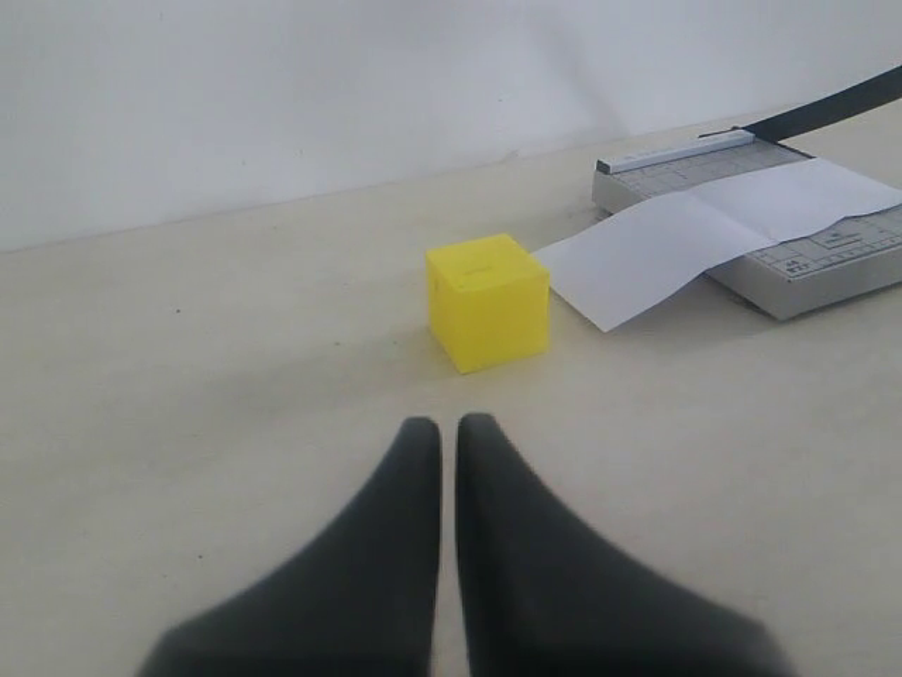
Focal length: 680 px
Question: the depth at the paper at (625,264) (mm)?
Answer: 483mm

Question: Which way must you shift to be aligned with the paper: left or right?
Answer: right

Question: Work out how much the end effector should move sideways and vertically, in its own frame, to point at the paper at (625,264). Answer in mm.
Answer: 136mm right, 70mm down

